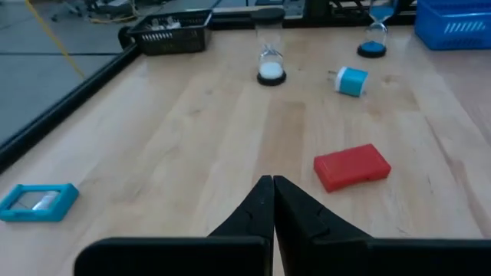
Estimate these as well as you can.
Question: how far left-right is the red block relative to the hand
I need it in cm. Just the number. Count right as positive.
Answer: +9

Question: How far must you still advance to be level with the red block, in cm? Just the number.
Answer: 11

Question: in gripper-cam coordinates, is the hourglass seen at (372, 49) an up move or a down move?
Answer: up

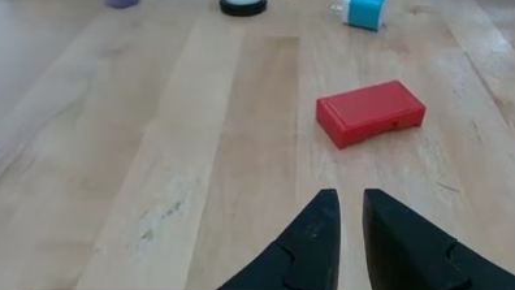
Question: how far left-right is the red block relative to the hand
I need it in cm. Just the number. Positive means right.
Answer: +2

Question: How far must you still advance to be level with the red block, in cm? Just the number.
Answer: 15

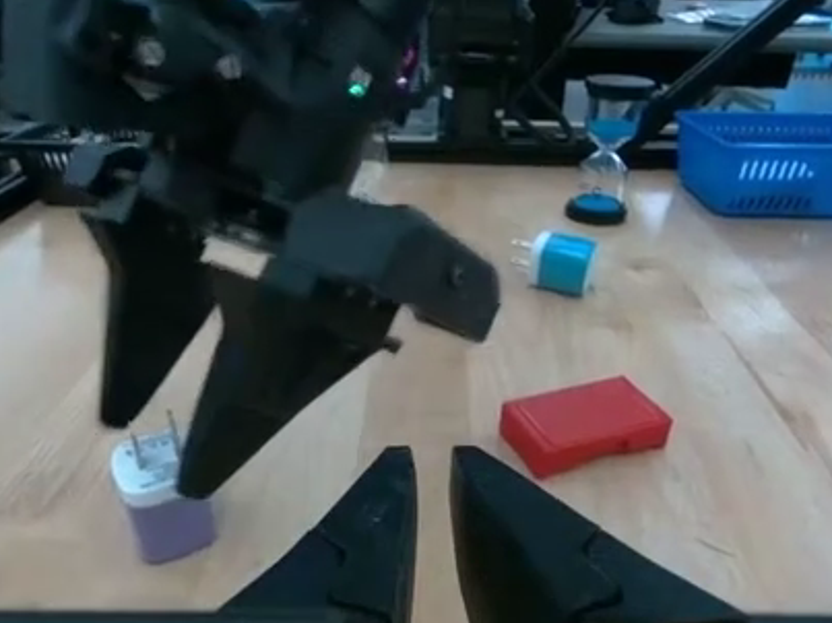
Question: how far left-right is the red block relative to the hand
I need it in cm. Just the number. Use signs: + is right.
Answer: +7

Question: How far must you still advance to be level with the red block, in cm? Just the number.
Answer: 14

